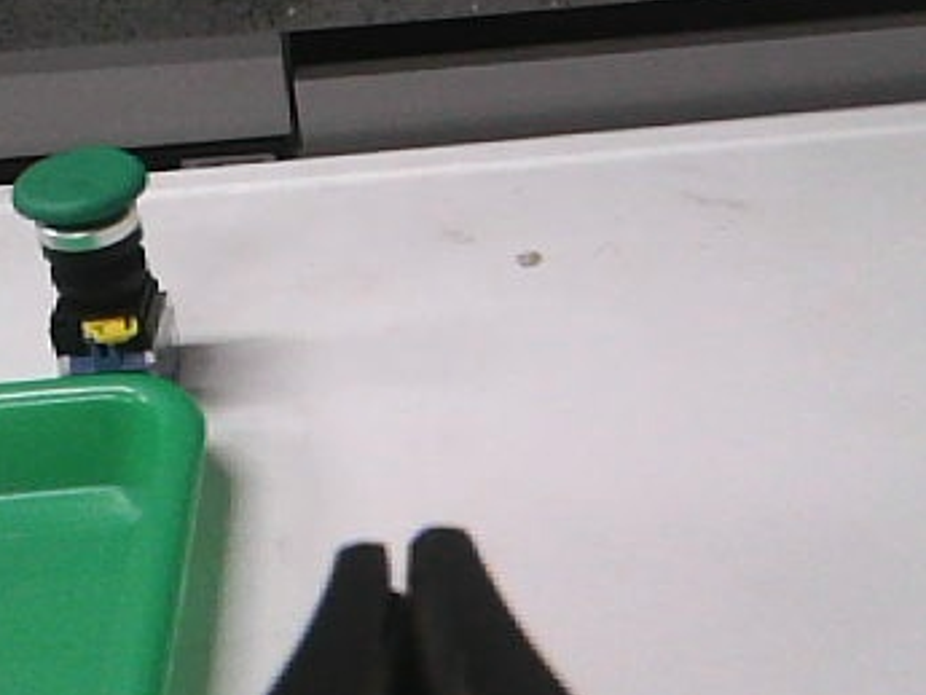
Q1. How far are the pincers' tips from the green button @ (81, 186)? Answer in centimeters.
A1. ~27.9 cm

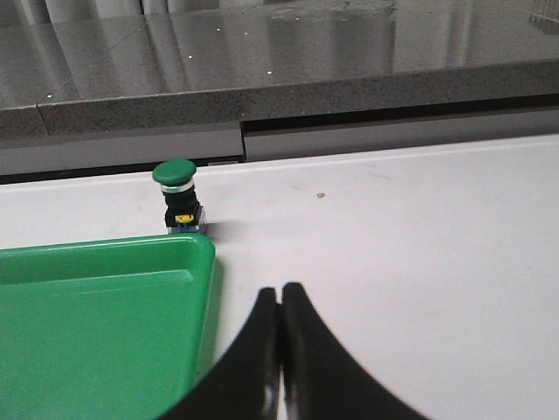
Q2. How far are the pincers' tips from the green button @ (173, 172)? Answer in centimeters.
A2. ~28.0 cm

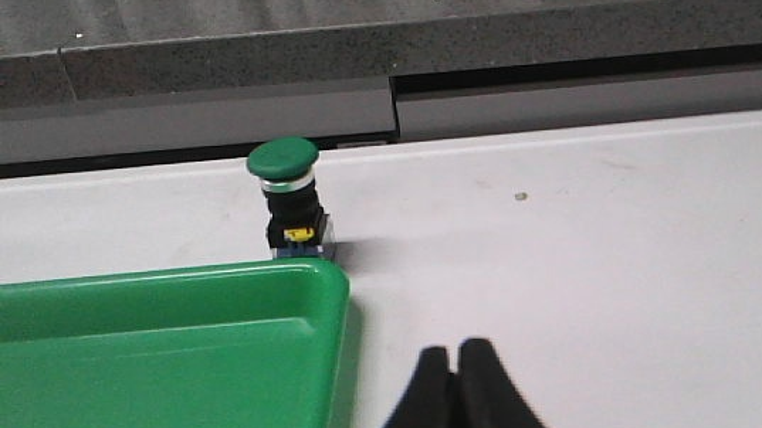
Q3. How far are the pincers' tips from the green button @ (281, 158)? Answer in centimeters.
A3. ~27.9 cm

